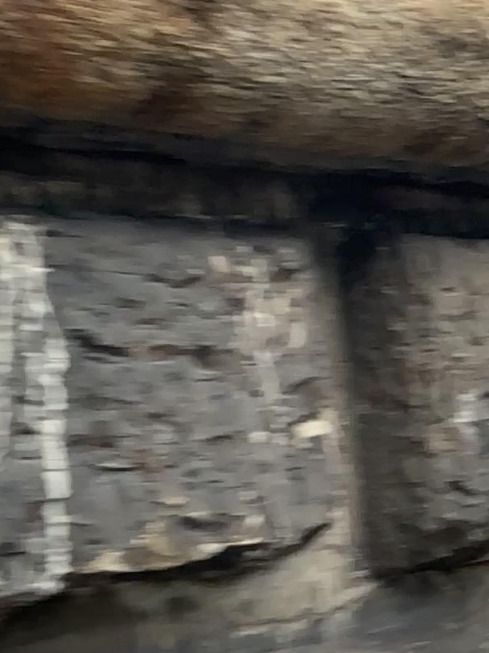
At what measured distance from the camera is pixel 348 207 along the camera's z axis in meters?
1.35

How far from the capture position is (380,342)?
1300 mm

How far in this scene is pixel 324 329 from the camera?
121 cm

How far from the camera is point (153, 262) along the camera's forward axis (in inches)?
43.5

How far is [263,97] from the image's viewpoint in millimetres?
1085

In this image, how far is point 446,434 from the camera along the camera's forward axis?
1.29m

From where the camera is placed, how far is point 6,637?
3.57 feet

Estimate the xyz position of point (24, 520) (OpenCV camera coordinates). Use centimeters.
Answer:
(-17, 15, 101)

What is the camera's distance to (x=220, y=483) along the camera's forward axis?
3.65ft

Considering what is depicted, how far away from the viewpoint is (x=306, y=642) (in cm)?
124
